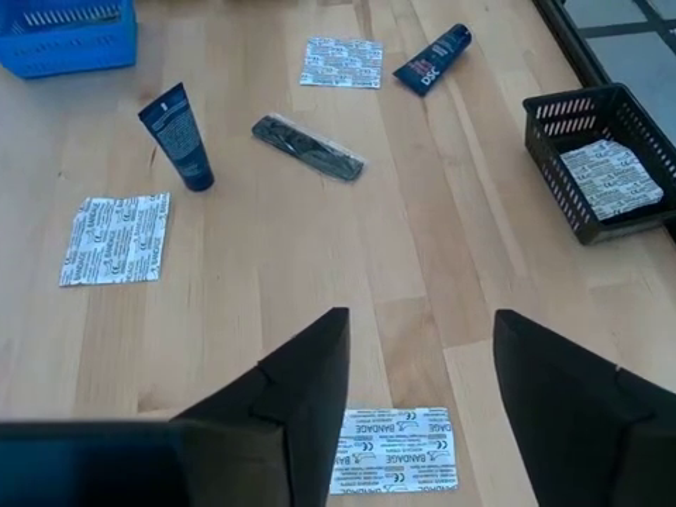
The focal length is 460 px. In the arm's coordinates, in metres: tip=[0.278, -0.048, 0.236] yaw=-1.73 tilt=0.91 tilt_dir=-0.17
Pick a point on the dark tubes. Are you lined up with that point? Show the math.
Dark tubes: pixel (178, 134)
Spot straight below the gripper: (393, 463)
Offset right in the image: about -0.181 m
Offset up in the image: about 0.242 m
Image right, in the arm's axes = (cos(yaw), sin(yaw)) = (cos(-1.73), sin(-1.73)) = (-0.159, -0.987)
Image up, in the arm's axes = (-sin(yaw), cos(yaw)) = (0.987, -0.159)
Move = offset right * image right + offset up * image up = -0.181 * (-0.159, -0.987) + 0.242 * (0.987, -0.159) = (0.268, 0.140) m
Goal = tip + move = (0.278, -0.048) + (0.268, 0.140) = (0.546, 0.092) m
Length of the move = sqrt(0.268^2 + 0.140^2) = 0.302 m
Lined up (within 0.02 m)? 0.302 >= 0.02, so no
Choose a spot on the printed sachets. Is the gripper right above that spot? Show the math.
Printed sachets: pixel (116, 240)
Spot straight below the gripper: (393, 463)
Offset right in the image: about -0.248 m
Offset up in the image: about 0.182 m
Image right, in the arm's axes = (cos(yaw), sin(yaw)) = (cos(-1.73), sin(-1.73)) = (-0.159, -0.987)
Image up, in the arm's axes = (-sin(yaw), cos(yaw)) = (0.987, -0.159)
Move = offset right * image right + offset up * image up = -0.248 * (-0.159, -0.987) + 0.182 * (0.987, -0.159) = (0.219, 0.216) m
Goal = tip + move = (0.278, -0.048) + (0.219, 0.216) = (0.497, 0.168) m
Length of the move = sqrt(0.219^2 + 0.216^2) = 0.308 m
Lined up (within 0.02 m)? 0.308 >= 0.02, so no
